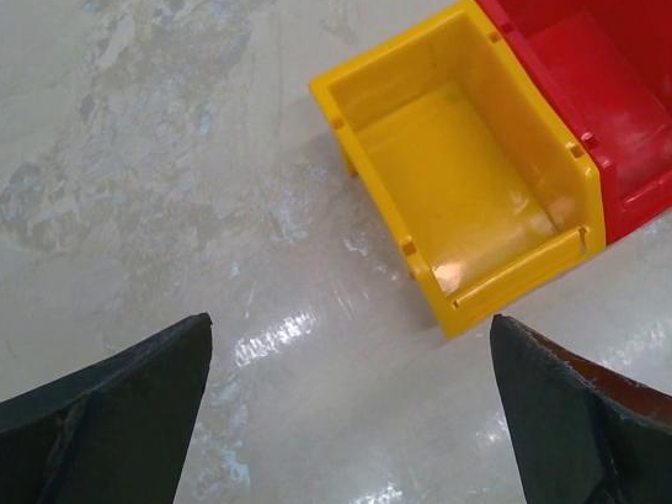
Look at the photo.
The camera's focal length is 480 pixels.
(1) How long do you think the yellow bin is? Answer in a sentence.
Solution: I'd put the yellow bin at 0.184 meters.
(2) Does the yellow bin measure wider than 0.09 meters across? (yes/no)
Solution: yes
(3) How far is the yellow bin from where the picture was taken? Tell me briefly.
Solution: 0.360 meters.
